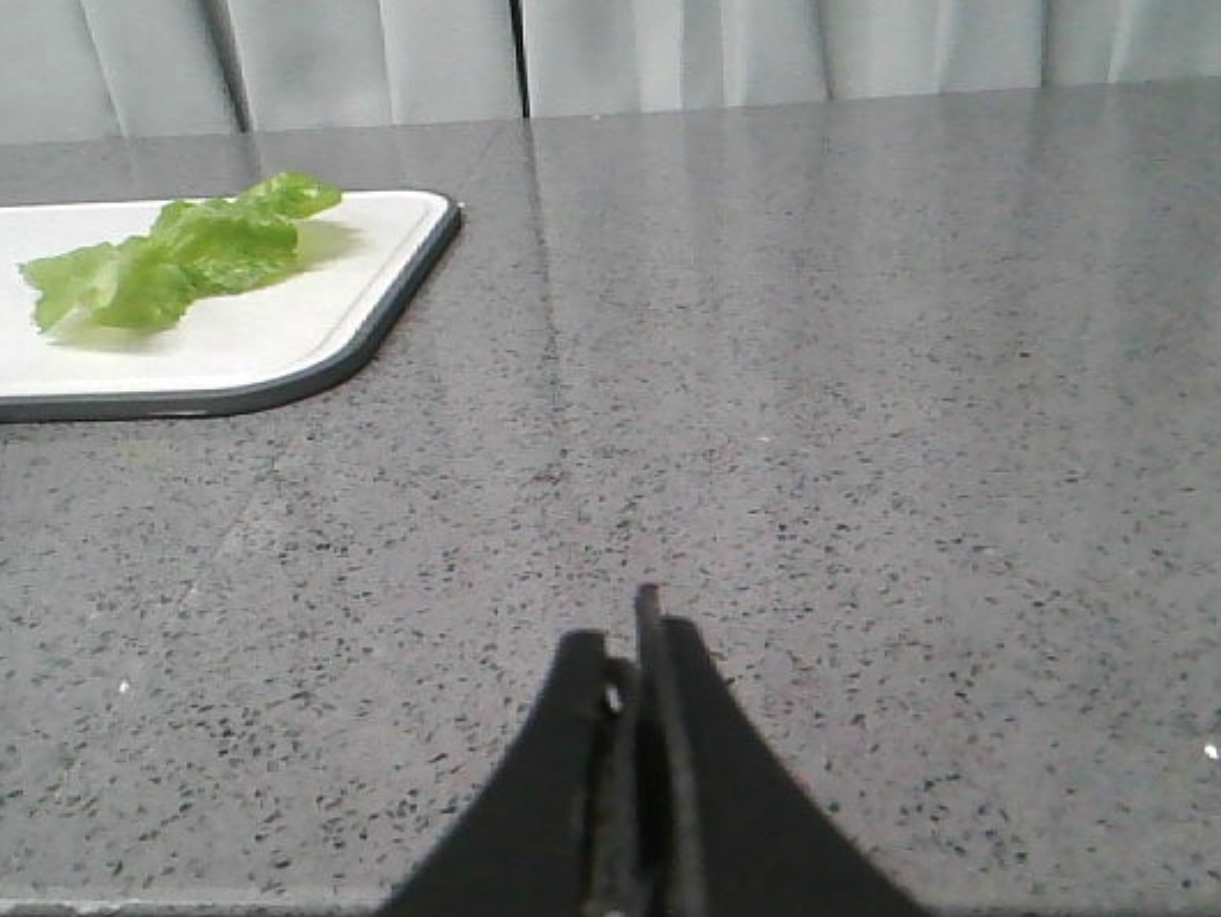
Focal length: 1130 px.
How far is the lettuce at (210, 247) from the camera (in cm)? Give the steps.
True span ≈ 13.3 cm
Edge pixels: (34, 321), (339, 195)
Span in the image = √((339 - 34)² + (321 - 195)²) = 330 px
Distance = focal length × true span / span in the image = 1130 × 13.3 / 330 = 45.5 cm
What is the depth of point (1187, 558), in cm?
27.1
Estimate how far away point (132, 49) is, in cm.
76.2
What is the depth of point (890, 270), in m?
0.457
